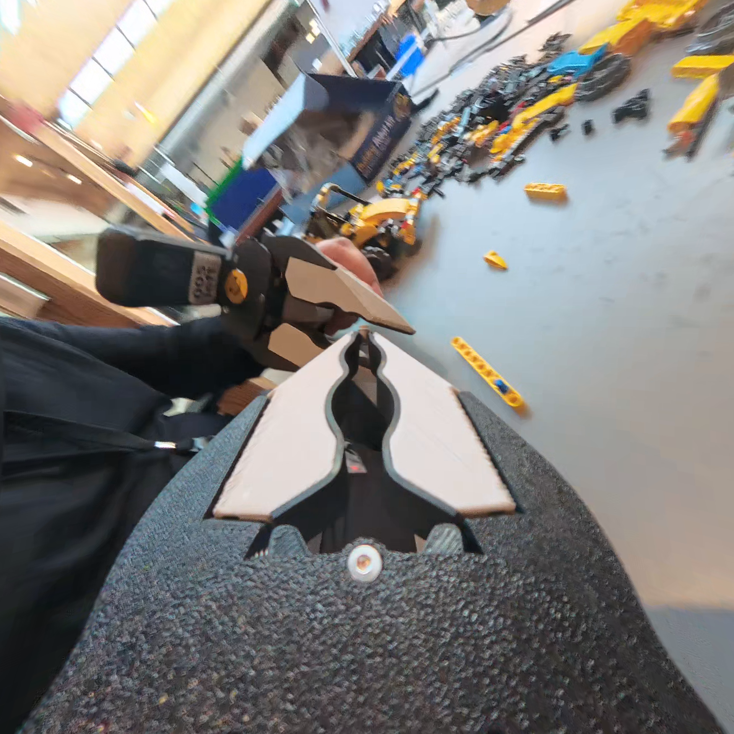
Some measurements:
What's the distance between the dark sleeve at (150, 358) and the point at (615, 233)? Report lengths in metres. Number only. 0.523
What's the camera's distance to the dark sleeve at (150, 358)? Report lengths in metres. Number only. 0.434
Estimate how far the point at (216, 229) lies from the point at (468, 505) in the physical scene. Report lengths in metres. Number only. 1.509
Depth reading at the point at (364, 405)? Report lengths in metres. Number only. 0.260
